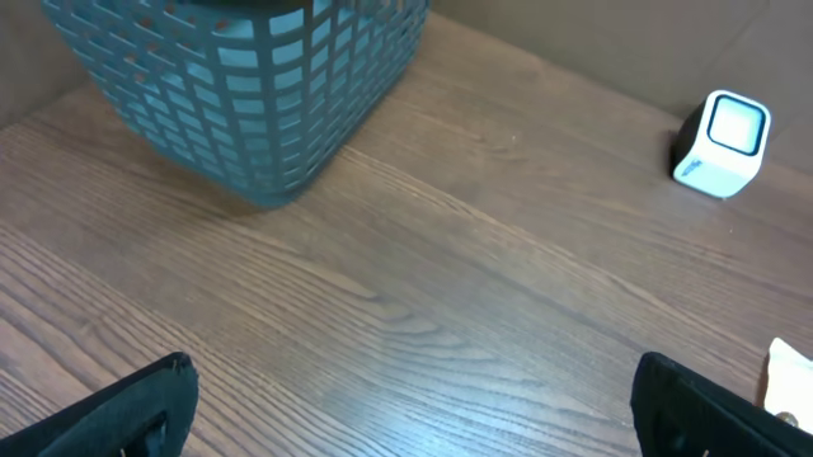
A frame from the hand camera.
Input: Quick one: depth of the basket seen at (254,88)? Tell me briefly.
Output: About 29.3 cm from the camera.
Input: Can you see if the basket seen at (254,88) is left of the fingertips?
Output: yes
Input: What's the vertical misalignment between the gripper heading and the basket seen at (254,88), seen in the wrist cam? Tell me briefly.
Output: 3.4 cm up.
